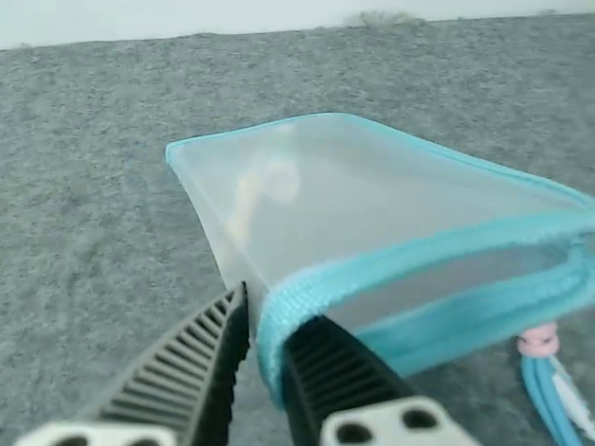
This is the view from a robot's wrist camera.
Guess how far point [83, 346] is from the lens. Estimated at 20.8 cm.
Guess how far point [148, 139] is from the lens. Estimated at 28.3 cm.
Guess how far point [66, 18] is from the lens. Estimated at 34.6 cm.
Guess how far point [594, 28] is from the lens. Estimated at 30.8 cm.
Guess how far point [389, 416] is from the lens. Estimated at 7.3 cm.
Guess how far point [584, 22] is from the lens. Estimated at 31.3 cm.
